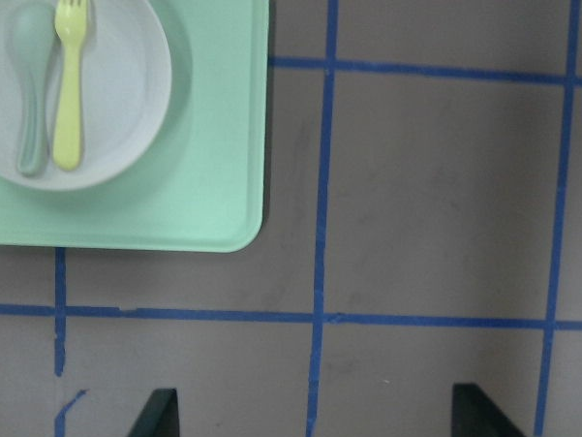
The gripper-frame move from the fingertips to the plate near (127, 60) is 15 cm to the left, 19 cm up and 26 cm forward.
Relative to the gripper, the spoon is on the left.
The approach-axis offset between the TCP and the fork is 25 cm.
The forward offset of the spoon from the gripper's fingertips along the tool axis is 24 cm.
In gripper coordinates, the vertical delta from the gripper's pointing axis to the spoon is 20 cm up.
In the wrist camera view, aligning the jaws with the fork takes a move of 19 cm to the left and 20 cm up.
